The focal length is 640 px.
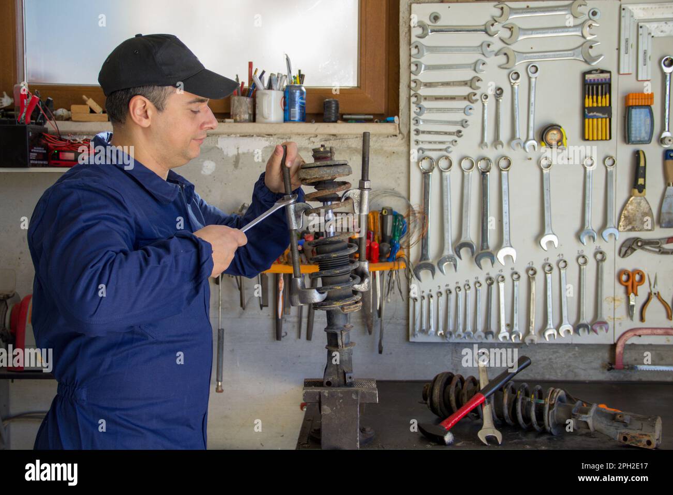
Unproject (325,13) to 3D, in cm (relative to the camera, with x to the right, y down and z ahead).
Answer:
(-5, -107, 295)

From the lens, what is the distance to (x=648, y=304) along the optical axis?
2851mm

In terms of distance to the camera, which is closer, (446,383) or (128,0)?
(446,383)

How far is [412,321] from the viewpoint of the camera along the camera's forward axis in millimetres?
2885

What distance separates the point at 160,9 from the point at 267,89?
67 cm

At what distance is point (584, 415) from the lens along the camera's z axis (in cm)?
203

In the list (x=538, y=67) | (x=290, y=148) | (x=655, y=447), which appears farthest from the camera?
(x=538, y=67)

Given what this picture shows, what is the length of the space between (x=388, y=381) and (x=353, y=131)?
3.65 ft

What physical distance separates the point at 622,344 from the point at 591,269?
0.36 metres

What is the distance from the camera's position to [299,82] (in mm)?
2838

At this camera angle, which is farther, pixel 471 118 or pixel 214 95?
pixel 471 118

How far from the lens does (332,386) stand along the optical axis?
163 centimetres

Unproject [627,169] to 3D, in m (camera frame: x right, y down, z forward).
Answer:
(1.28, -0.34, 2.82)

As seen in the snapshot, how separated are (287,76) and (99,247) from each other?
1.87 metres

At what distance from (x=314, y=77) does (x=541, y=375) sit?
5.63 feet

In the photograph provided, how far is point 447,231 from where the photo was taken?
9.35 ft

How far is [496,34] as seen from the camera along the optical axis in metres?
2.79

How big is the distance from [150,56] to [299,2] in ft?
5.67

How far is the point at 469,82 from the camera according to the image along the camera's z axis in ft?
9.25

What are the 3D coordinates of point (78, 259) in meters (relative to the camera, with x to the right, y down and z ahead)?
(-0.46, 0.02, 1.13)

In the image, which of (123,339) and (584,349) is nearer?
(123,339)

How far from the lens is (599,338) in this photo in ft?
9.39

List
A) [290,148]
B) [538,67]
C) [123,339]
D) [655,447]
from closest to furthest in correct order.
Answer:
[123,339]
[290,148]
[655,447]
[538,67]
